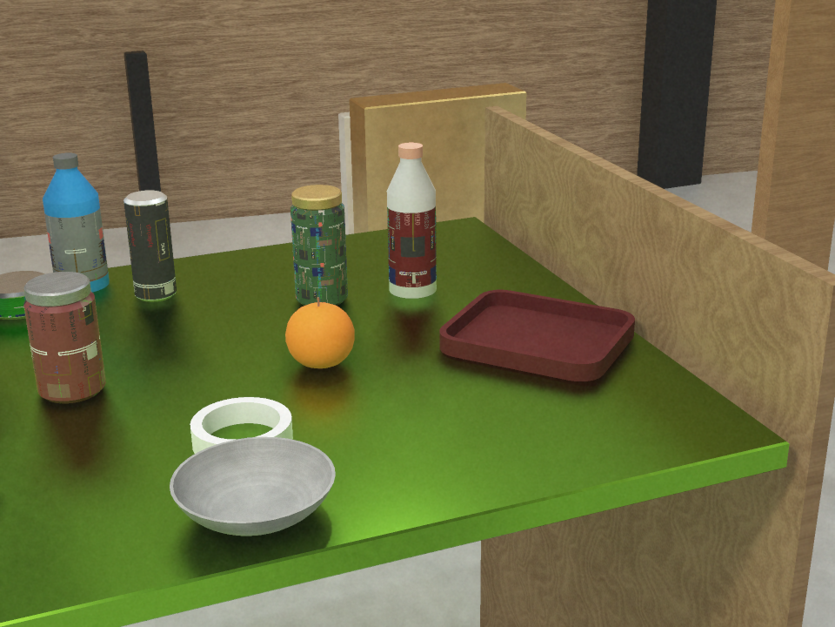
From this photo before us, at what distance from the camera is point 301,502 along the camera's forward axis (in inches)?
40.79

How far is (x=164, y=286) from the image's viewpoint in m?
1.476

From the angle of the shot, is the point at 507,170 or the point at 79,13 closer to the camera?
the point at 507,170

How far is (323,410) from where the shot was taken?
1205 mm

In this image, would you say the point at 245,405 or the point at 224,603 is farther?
the point at 224,603

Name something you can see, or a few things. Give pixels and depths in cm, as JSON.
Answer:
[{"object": "can", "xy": [150, 246], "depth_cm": 144.8}, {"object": "tray", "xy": [538, 334], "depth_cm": 136.5}]

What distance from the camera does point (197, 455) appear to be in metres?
1.054

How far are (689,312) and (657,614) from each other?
421 mm

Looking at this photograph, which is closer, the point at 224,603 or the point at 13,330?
the point at 13,330

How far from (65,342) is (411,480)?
39.5 centimetres

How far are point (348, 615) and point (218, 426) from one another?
42.16 inches

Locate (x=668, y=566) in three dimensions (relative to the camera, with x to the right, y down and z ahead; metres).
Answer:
(0.308, 0.310, 1.430)

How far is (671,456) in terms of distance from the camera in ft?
3.642

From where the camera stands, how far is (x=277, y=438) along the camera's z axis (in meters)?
1.080

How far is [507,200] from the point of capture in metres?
1.706

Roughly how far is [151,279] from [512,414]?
53.1 centimetres

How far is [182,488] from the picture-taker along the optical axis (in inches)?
40.26

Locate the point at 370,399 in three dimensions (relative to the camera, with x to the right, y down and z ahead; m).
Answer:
(-0.050, 0.090, 1.227)
